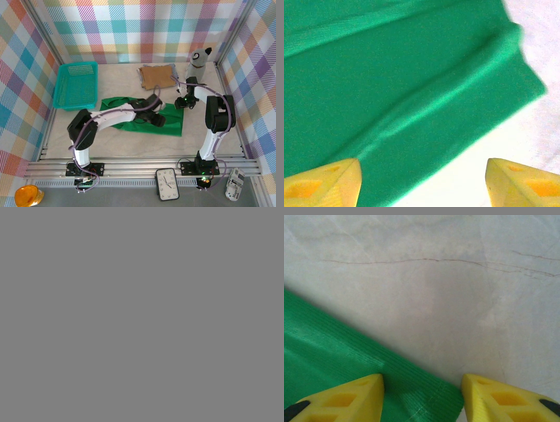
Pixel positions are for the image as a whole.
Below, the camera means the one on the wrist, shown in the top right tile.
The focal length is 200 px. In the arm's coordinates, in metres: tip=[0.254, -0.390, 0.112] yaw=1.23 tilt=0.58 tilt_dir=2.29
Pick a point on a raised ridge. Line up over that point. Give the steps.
Raised ridge: at (429, 107)
Spot straight below the gripper: (392, 137)
Offset right in the picture: about 0.034 m
Offset up in the picture: about 0.025 m
Picture right, in the arm's axes = (cos(yaw), sin(yaw)) = (cos(1.23), sin(1.23)) = (0.334, 0.942)
Picture up, in the arm's axes = (-sin(yaw), cos(yaw)) = (-0.942, 0.334)
Move = offset right * picture right + offset up * picture up = 0.034 * (0.334, 0.942) + 0.025 * (-0.942, 0.334) = (-0.012, 0.040) m
Target = tip + move = (0.254, -0.390) + (-0.012, 0.040) = (0.242, -0.350) m
Length of the move = sqrt((-0.012)^2 + 0.040^2) = 0.042 m
Lined up before moving (within 0.02 m)? 0.042 >= 0.02, so no
